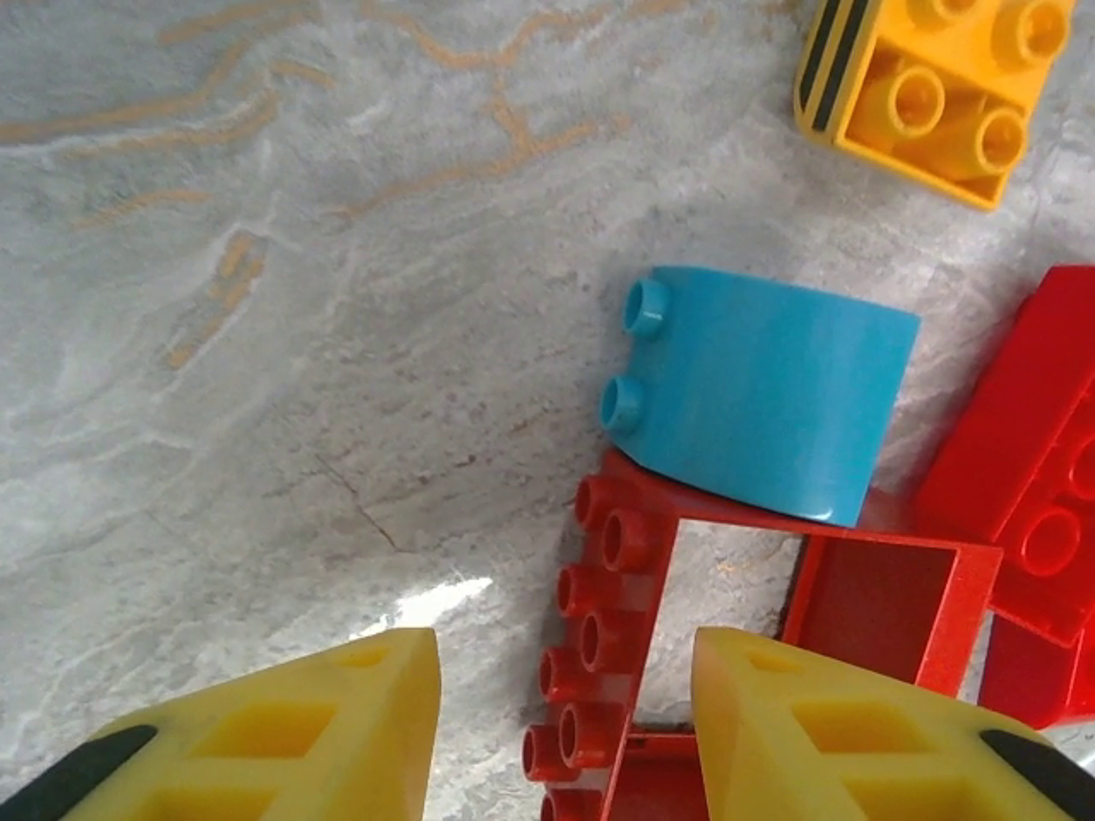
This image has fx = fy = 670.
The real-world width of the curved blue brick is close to 4.0cm.
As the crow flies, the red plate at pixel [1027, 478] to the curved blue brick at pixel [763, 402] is 5.7cm.
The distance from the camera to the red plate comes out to 11.5cm.
